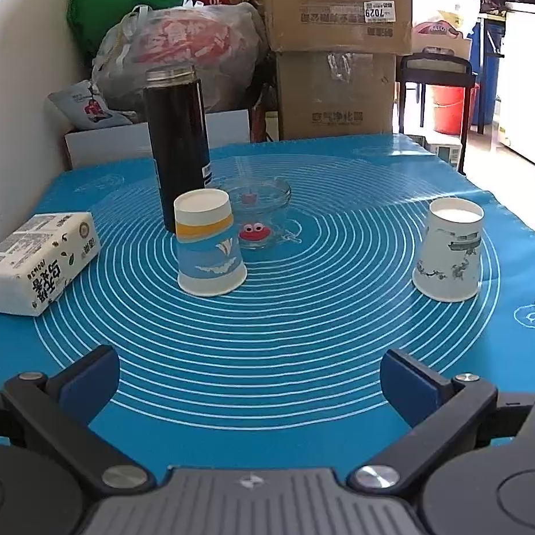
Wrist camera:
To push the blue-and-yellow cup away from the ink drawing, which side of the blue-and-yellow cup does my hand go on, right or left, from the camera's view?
right

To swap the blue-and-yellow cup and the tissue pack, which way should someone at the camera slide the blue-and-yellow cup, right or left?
left

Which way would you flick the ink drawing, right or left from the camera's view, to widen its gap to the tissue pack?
right

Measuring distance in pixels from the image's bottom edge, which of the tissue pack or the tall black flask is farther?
the tall black flask

